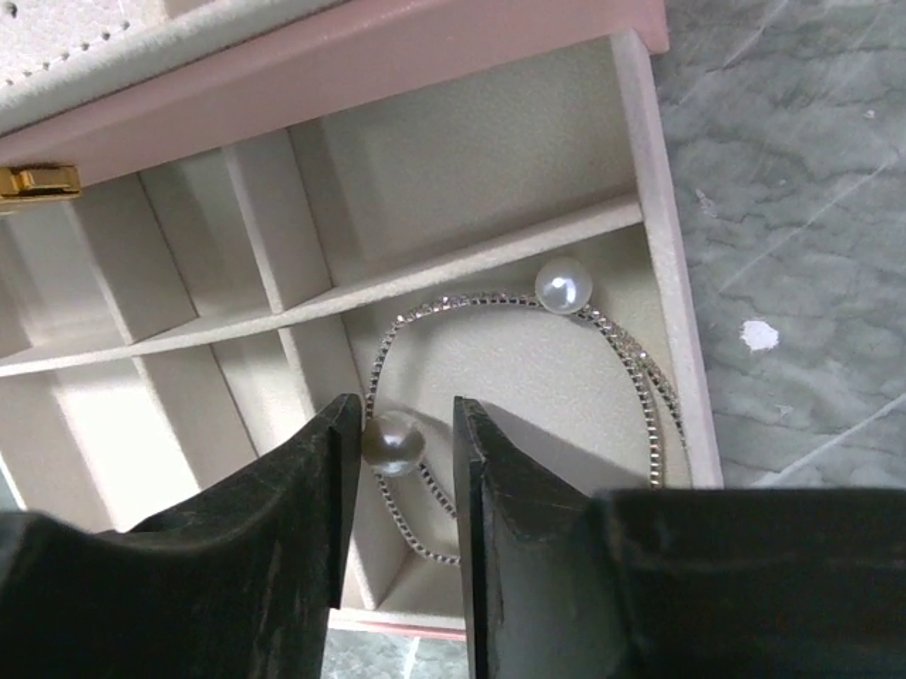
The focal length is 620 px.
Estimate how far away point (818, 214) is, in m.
0.118
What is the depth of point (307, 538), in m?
0.098
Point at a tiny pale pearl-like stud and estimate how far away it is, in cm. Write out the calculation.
Pixel: (562, 279)
Edges: (543, 265), (584, 306)
Span in pixels = sqrt((584 - 543)^2 + (306 - 265)^2) = 58 px
Real span: about 1.2 cm
Distance = focal length * real span / span in pixels = 620 * 1.2 / 58 = 12.8 cm
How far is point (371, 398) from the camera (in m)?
0.164
